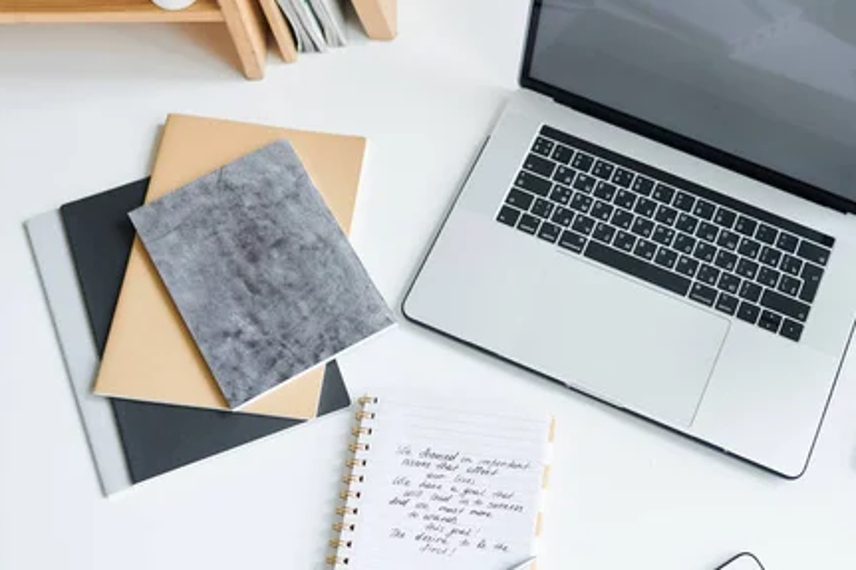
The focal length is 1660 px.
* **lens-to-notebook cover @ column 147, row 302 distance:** 140 centimetres.
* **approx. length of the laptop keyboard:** 27 centimetres.
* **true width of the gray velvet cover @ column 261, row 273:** 15 centimetres.
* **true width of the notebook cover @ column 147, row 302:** 19 centimetres.
